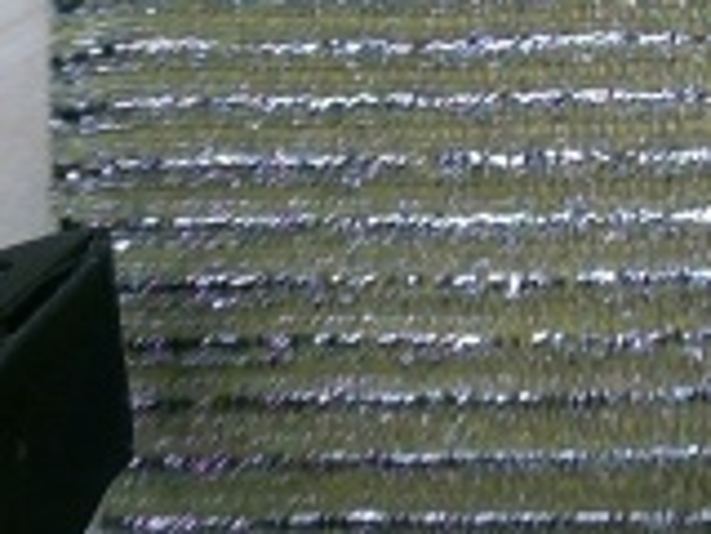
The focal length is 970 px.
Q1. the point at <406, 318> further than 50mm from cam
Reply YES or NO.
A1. YES.

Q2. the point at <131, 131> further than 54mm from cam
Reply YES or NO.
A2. YES.

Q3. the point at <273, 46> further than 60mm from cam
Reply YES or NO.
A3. YES.

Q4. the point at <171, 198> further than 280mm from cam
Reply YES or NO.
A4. NO.

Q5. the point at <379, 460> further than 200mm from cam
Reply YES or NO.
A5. NO.

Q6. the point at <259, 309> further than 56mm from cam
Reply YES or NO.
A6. YES.

